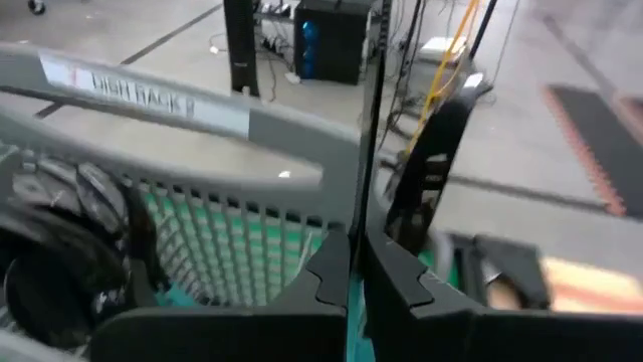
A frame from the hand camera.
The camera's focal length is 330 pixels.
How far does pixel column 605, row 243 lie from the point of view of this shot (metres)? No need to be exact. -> about 1.46 metres
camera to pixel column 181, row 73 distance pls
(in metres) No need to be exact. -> about 2.18 metres
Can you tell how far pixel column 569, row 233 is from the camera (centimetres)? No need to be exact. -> about 149 centimetres
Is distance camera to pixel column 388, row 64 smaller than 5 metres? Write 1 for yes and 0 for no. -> 1
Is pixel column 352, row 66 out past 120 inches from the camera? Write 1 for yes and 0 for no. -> 0
